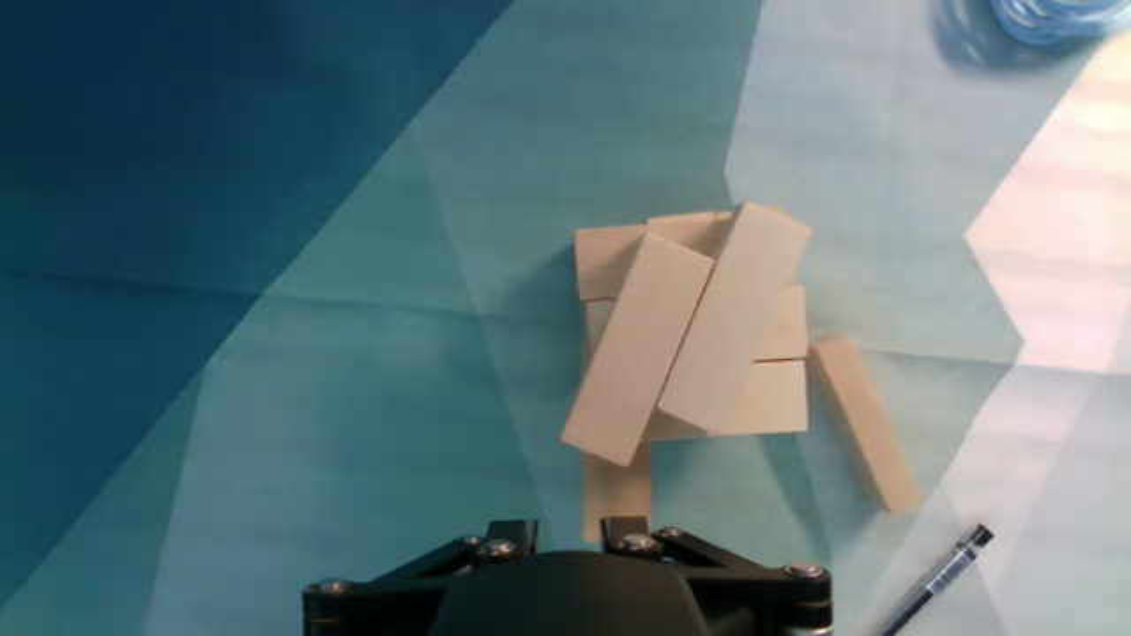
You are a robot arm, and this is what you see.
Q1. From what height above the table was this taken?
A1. approximately 35.0 cm

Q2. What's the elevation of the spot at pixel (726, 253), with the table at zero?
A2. approximately 8.7 cm

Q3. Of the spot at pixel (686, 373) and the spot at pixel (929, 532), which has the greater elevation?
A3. the spot at pixel (686, 373)

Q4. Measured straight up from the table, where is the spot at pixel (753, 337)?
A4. approximately 8.6 cm

